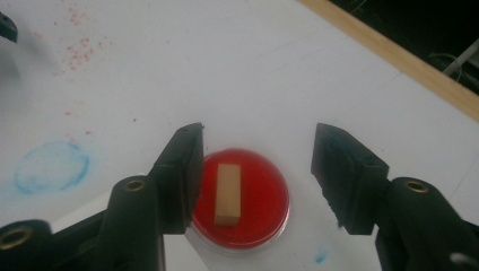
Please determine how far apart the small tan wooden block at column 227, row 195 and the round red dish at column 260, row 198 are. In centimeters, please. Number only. 3.5
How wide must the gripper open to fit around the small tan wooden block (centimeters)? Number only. 1.6
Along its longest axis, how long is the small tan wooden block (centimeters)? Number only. 3.9
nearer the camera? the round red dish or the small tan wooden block small tan wooden block
